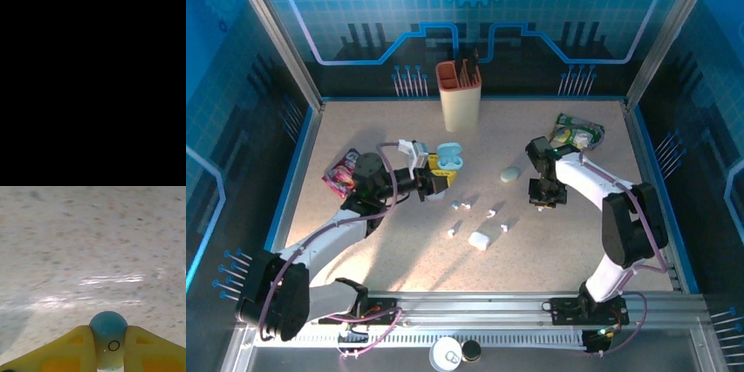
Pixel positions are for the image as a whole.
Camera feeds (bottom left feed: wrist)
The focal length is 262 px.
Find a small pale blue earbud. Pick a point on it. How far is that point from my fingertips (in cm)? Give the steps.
Where the fingertips would meet: at (110, 342), depth ≈ 9.3 cm
Small pale blue earbud: at (107, 333), depth ≈ 8.6 cm
Forward = object depth − fingertip depth = 8.6 − 9.3 = -0.7 cm
Right of the fingertips ≈ -0.1 cm
Down from the fingertips ≈ -0.6 cm
Total distance = √(forward² + right² + down²) = √((-0.7)² + (-0.1)² + (-0.6)²) = 0.9 cm
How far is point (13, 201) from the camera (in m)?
0.146
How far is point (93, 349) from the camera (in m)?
0.074
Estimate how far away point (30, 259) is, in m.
0.157
